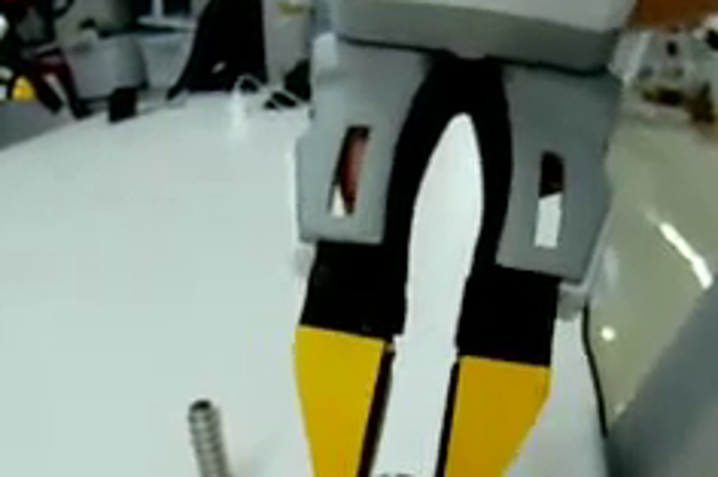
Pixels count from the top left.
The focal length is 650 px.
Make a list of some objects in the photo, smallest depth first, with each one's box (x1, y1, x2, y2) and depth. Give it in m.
white storage box: [64, 33, 146, 100]; 2.352 m
white storage box: [137, 30, 195, 91]; 2.407 m

